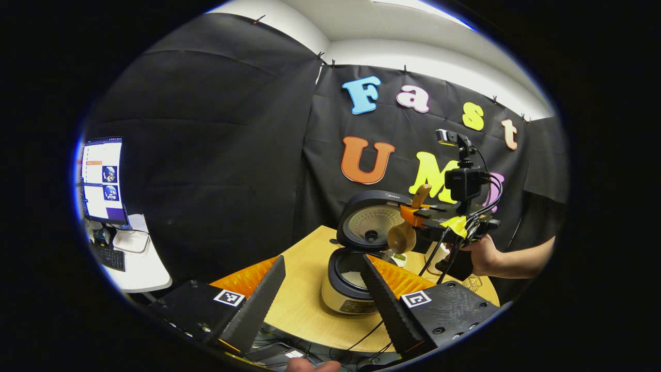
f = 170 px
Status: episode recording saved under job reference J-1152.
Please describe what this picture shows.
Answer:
A wide-angle view shows a gripper facing an appliance with a raised lid on a wooden table, while a person's hand holds another device in front of a black curtain decorated with colourful letters.
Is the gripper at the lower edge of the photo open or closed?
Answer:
It is open.
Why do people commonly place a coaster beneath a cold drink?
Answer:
A coaster protects the surface beneath from moisture and water rings.
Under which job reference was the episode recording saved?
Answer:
The recording was saved under job reference J-1152.
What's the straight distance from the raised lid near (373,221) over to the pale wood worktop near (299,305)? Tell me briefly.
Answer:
Roughly 342 mm.
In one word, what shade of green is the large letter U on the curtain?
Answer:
Orange.
